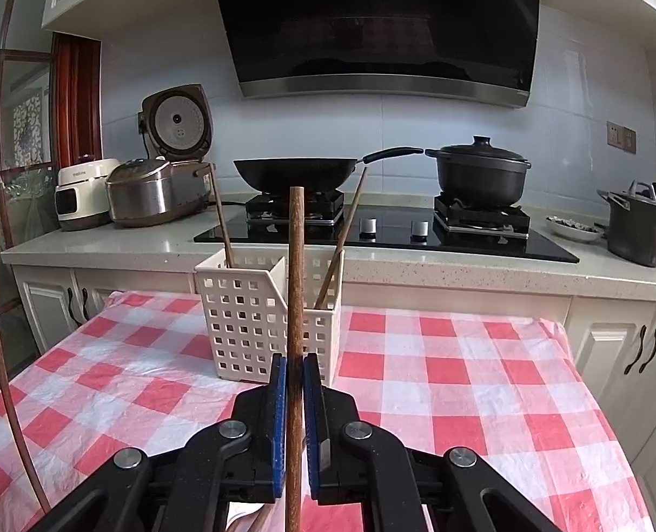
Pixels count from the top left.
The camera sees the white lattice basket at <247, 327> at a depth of 34.4 cm.
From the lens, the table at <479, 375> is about 38.3 cm away.
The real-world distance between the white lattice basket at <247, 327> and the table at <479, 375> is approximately 29.6 cm.
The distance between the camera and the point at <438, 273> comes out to 51.2 cm.
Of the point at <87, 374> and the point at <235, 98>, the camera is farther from the point at <235, 98>.
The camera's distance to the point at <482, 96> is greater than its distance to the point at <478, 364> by 43.9 cm.
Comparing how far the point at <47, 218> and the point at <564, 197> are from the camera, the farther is the point at <47, 218>.
